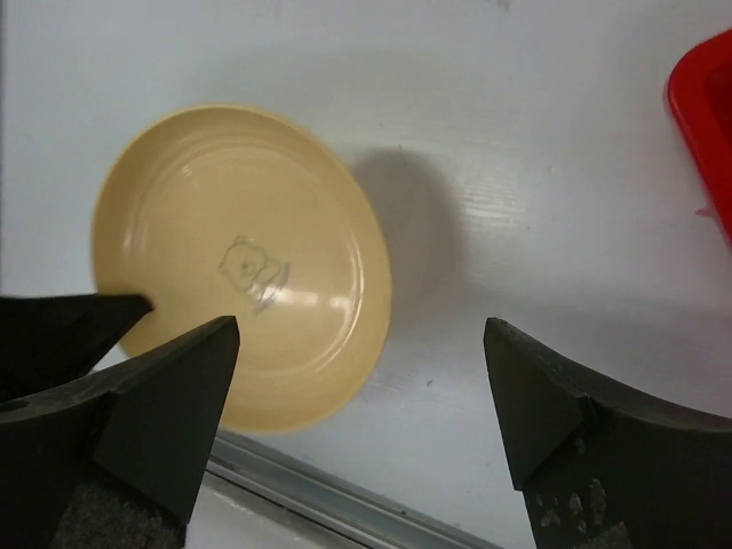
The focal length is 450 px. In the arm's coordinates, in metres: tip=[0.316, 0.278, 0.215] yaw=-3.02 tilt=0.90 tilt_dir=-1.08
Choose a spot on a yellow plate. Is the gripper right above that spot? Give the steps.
Yellow plate: pixel (230, 214)
Spot straight below the gripper: (481, 285)
Offset right in the image ≈ -0.135 m
Offset up in the image ≈ 0.048 m
Image right, in the arm's axes = (cos(yaw), sin(yaw)) = (cos(-3.02), sin(-3.02)) = (-0.993, -0.121)
Image up, in the arm's axes = (-sin(yaw), cos(yaw)) = (0.121, -0.993)
Move = offset right · image right + offset up · image up = -0.135 · (-0.993, -0.121) + 0.048 · (0.121, -0.993) = (0.140, -0.031) m
Target = tip + move = (0.316, 0.278) + (0.140, -0.031) = (0.456, 0.247) m
Distance to move = √(0.140² + (-0.031)²) = 0.143 m
Lined up (within 0.02 m)? 0.143 ≥ 0.02, so no
